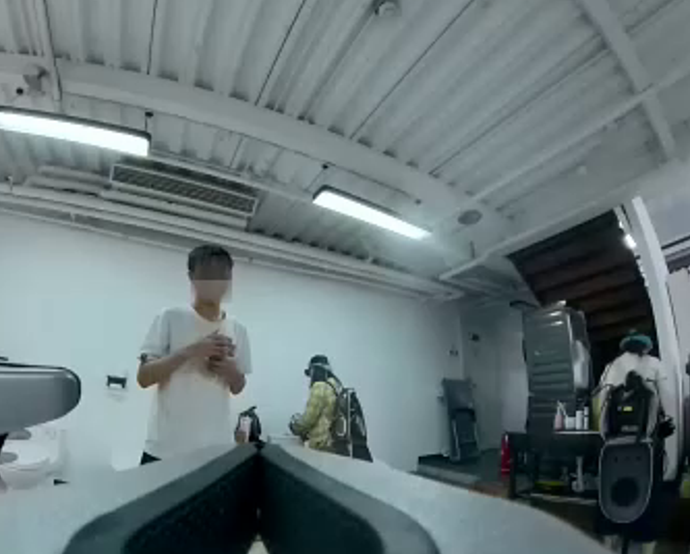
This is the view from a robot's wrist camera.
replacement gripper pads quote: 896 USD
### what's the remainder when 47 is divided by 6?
5

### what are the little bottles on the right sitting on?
a dark table

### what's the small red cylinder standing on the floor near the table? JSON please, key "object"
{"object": "fire extinguisher"}

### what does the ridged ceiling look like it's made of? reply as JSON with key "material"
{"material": "corrugated metal"}

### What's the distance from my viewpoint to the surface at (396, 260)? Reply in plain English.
About 4.2 m.

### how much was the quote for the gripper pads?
896 USD

